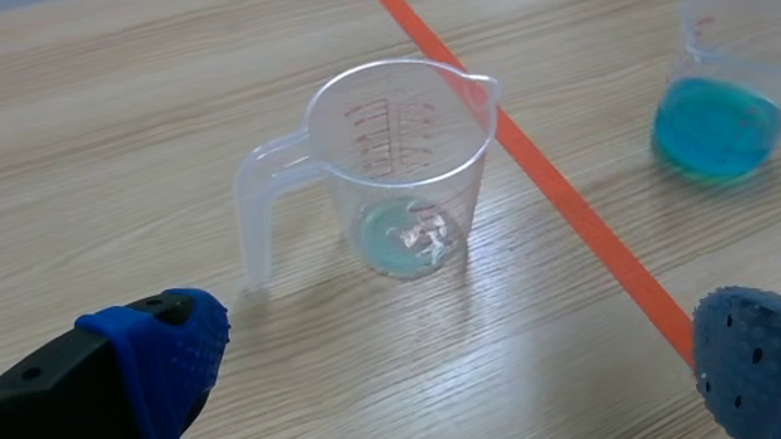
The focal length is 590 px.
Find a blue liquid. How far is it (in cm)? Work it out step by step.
Position in the image: (716, 127)
Edge pixels: (660, 104), (769, 151)
Size in the image = √((769 - 660)² + (151 - 104)²) = 119 px
Real size ≈ 7.3 cm
Depth = focal length · real size / size in the image = 590 · 7.3 / 119 = 36.2 cm
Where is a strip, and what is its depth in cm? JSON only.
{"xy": [615, 256], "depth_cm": 35.0}
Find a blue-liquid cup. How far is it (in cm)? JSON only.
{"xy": [762, 47], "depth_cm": 37.4}
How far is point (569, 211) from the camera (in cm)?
37.1
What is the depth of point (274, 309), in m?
0.336
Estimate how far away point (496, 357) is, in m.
0.315
